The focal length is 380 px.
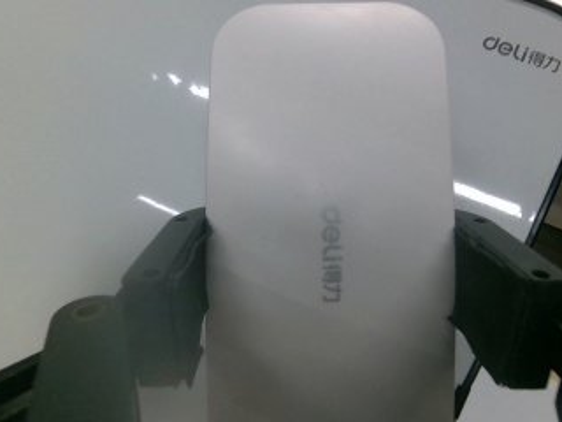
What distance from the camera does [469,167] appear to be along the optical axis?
154 millimetres

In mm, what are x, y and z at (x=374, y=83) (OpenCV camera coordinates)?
(23, -31, 91)

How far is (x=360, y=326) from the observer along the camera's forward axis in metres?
0.088

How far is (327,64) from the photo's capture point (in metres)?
0.092

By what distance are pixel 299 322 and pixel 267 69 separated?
61mm

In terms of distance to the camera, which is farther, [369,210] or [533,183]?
[533,183]

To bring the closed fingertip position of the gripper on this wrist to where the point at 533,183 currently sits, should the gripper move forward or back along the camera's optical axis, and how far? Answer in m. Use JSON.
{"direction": "forward", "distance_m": 0.035}

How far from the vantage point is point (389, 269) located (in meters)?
0.088

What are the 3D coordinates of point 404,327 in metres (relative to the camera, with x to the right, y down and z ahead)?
(0.029, 0.027, 0.088)

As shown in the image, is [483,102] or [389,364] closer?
[389,364]

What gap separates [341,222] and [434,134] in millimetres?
31

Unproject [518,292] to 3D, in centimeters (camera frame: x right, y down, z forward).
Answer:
(4.3, 1.5, 6.8)

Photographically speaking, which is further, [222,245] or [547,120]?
[547,120]

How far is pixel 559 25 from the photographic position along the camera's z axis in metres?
0.147

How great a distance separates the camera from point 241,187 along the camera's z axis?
0.296ft

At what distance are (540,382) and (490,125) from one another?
0.112 meters

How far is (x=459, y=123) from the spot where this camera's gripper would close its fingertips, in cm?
8.6

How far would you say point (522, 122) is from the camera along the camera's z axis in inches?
5.87

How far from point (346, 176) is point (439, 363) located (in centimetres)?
4.9

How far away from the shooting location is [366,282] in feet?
0.287

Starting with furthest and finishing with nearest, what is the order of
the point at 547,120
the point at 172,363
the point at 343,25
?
the point at 547,120 > the point at 343,25 > the point at 172,363

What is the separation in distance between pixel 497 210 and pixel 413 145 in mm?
84

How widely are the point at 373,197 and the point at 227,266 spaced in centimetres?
3.8

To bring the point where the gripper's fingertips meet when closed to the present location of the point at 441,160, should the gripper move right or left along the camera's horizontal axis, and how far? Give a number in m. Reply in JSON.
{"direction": "right", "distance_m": 0.026}

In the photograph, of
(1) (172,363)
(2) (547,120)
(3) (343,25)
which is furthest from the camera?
(2) (547,120)

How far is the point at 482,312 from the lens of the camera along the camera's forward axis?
0.079 m

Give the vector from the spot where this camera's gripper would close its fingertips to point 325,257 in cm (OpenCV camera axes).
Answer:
(-0.1, 0.4, -2.4)
